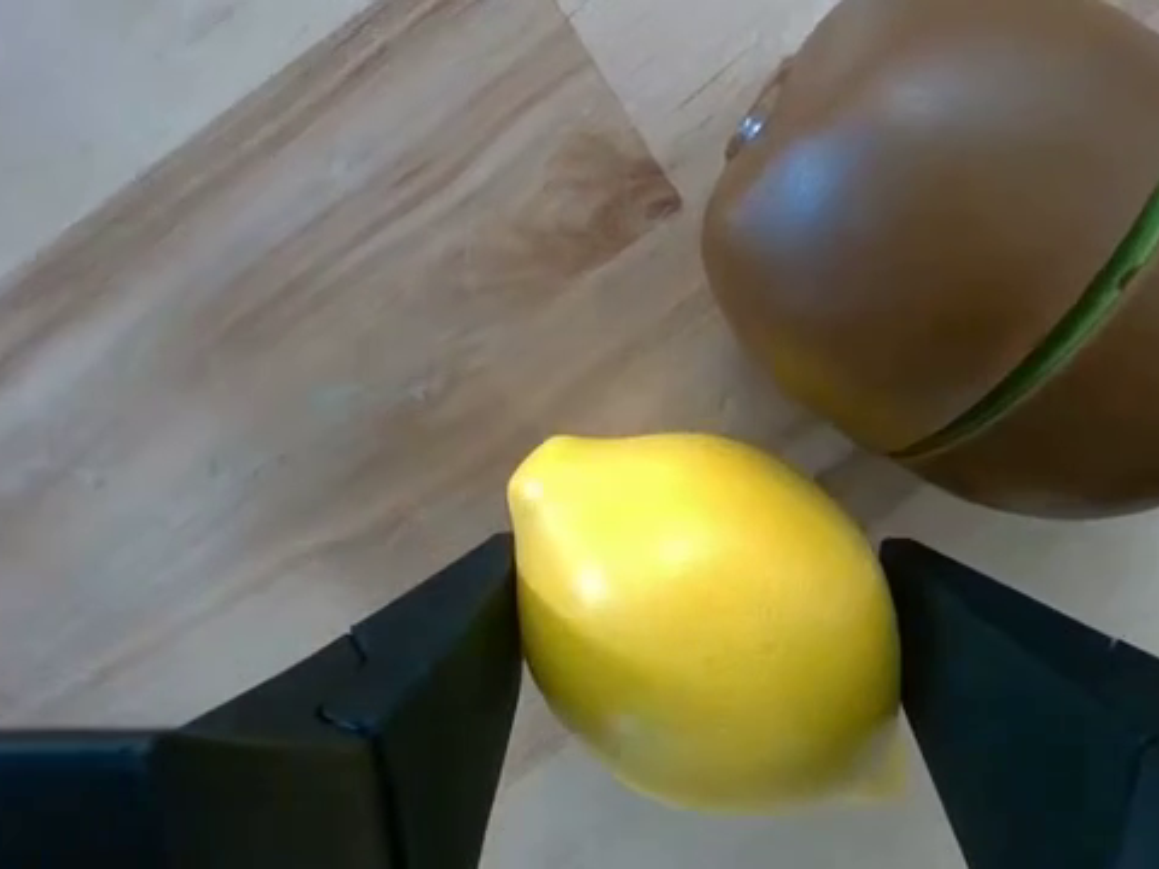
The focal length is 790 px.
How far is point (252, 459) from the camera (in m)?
0.108
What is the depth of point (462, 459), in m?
0.112
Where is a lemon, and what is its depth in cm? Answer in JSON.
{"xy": [703, 592], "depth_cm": 8.0}
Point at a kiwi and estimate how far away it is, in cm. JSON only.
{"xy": [1143, 240], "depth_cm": 7.0}
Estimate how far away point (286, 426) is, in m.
0.108
